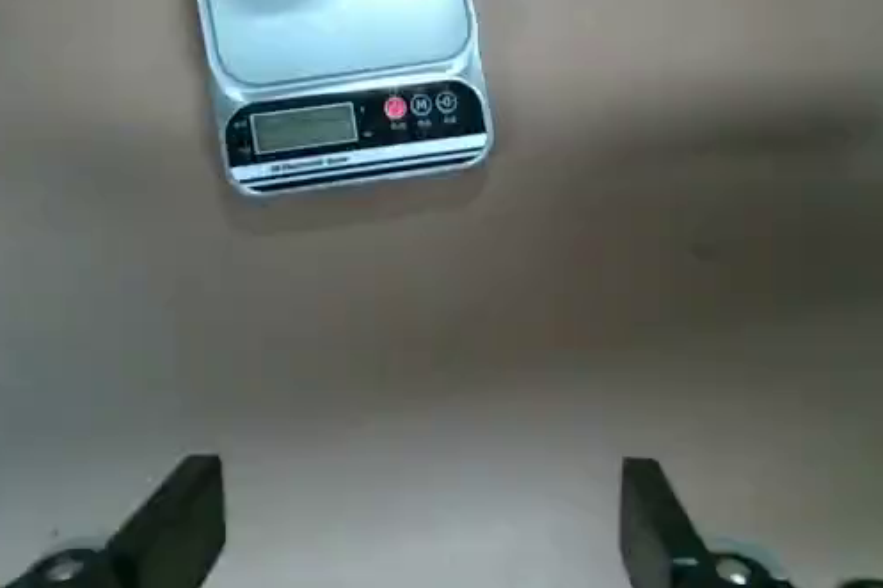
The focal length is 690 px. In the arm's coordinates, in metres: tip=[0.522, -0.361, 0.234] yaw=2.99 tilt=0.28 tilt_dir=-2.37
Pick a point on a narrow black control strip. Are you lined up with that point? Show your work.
Narrow black control strip: pixel (357, 134)
Spot straight below the gripper: (383, 377)
Error right in the image: about -0.016 m
Error up in the image: about 0.134 m
Image right, in the arm's axes = (cos(yaw), sin(yaw)) = (cos(2.99), sin(2.99)) = (-0.989, 0.151)
Image up, in the arm's axes = (-sin(yaw), cos(yaw)) = (-0.151, -0.989)
Move = error right * image right + error up * image up = -0.016 * (-0.989, 0.151) + 0.134 * (-0.151, -0.989) = (-0.004, -0.135) m
Goal = tip + move = (0.522, -0.361) + (-0.004, -0.135) = (0.518, -0.496) m
Length of the move = sqrt((-0.004)^2 + (-0.135)^2) = 0.135 m
Lined up (within 0.02 m)? 0.135 >= 0.02, so no
